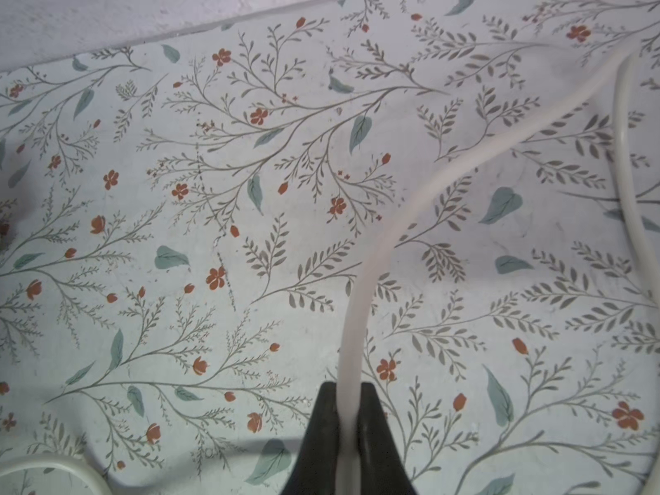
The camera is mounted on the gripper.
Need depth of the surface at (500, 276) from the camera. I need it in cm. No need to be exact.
18 centimetres.
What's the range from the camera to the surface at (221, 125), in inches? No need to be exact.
10 inches.
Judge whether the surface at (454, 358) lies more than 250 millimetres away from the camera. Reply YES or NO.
NO.
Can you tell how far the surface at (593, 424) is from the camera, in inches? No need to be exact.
6 inches.
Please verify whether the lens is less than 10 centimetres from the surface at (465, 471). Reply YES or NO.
NO.
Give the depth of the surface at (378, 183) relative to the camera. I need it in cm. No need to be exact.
21 centimetres.
